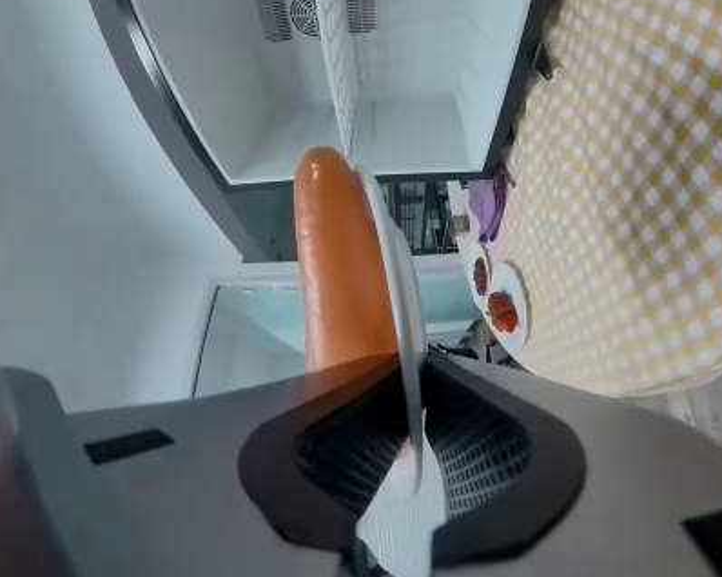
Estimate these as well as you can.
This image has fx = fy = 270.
Find the depth of the spot at <655, 343>.
Answer: around 5 inches
Straight-line distance, the orange food at <340, 260> to the spot at <204, 102>?
Answer: around 13 inches
Give me the range from the camera to the plate at <398, 296>.
Answer: around 4 inches
Does the spot at <561, 329> lie beyond 4 inches of the camera?
Answer: yep
What's the length of the vector from the spot at <218, 104> to the plate at <398, 296>?
Answer: around 15 inches
Report the depth value at the orange food at <340, 260>.
Answer: around 4 inches
Distance of the spot at <314, 13> from the lens?
Answer: around 11 inches
